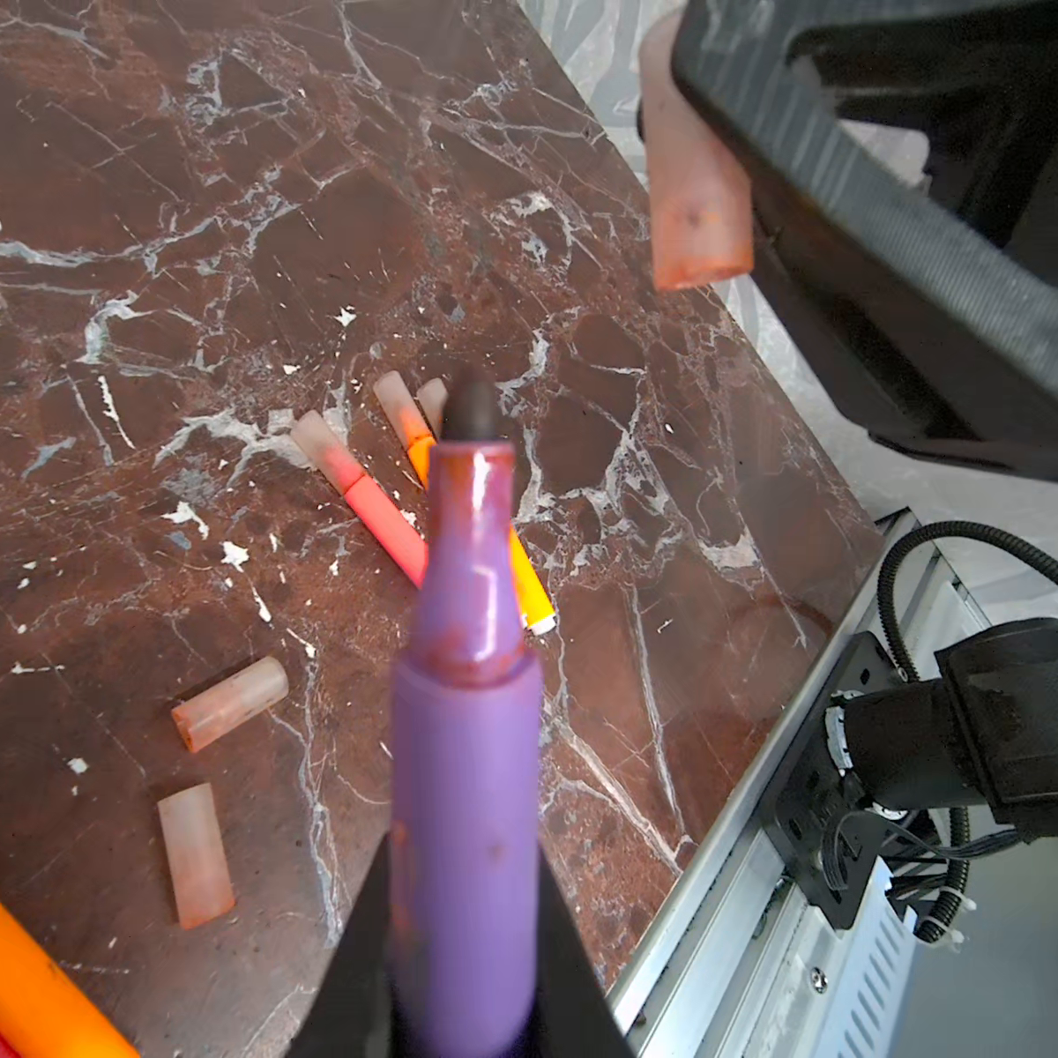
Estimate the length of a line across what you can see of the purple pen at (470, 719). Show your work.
Real size ≈ 1.4 cm
Edge pixels: (391, 718), (539, 720)
Size in pixels = √((539 − 391)² + (720 − 718)²) = 148 px
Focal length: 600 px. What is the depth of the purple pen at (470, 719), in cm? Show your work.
Depth = focal length × real size ÷ size in pixels = 600 × 1.4 ÷ 148 = 5.7 cm
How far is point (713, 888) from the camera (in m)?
0.29
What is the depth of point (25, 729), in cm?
18.2
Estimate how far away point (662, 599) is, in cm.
35.1
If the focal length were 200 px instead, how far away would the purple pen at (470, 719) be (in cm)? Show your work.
Depth = focal length × real size ÷ size in pixels = 200 × 1.4 ÷ 148 = 1.9 cm
